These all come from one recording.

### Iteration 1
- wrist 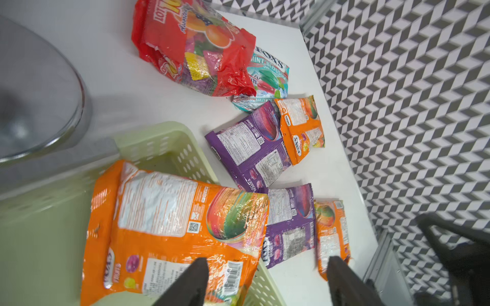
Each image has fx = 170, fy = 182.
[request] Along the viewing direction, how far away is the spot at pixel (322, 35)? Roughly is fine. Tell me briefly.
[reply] About 55 cm from the camera.
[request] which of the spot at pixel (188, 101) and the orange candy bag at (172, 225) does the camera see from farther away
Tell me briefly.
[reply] The spot at pixel (188, 101) is the farther one.
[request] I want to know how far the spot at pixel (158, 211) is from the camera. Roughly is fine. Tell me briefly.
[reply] Maybe 18 cm.

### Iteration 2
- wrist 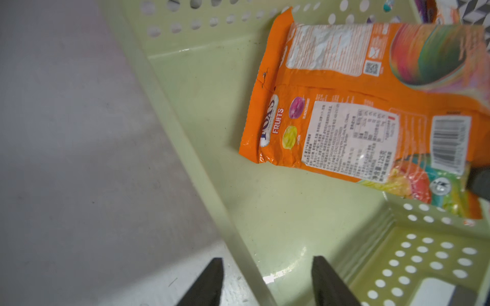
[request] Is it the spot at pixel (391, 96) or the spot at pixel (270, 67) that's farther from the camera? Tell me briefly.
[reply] The spot at pixel (270, 67), I'd say.
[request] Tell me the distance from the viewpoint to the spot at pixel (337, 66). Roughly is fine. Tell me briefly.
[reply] Depth: 14 cm.
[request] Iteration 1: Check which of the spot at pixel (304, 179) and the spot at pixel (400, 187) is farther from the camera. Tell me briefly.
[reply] The spot at pixel (400, 187), it's more distant.
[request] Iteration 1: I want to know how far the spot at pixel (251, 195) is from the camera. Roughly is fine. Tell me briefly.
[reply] 22 cm, roughly.
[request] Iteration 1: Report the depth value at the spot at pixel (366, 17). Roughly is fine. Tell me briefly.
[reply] I'd say 46 cm.
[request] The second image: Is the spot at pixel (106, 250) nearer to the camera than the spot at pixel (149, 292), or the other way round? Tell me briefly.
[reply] The spot at pixel (149, 292) is closer to the camera.
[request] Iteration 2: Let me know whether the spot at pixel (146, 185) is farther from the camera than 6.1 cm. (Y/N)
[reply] Y
